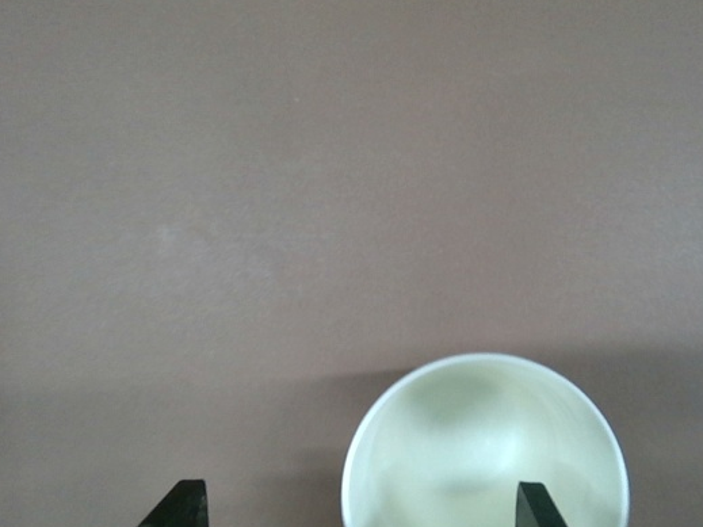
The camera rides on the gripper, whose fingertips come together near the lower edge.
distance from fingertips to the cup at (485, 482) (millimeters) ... 62
